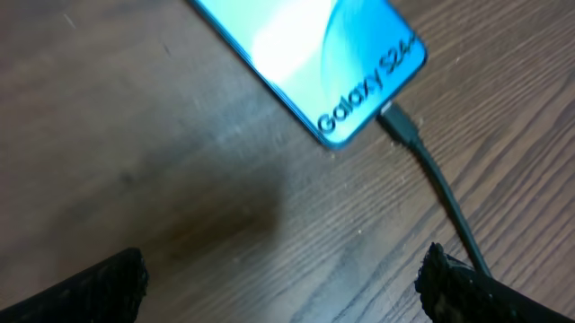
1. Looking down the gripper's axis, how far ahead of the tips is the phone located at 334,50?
7.9 cm.
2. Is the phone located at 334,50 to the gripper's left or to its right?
Right.
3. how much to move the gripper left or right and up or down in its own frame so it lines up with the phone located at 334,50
2.3 cm right; 5.9 cm up.
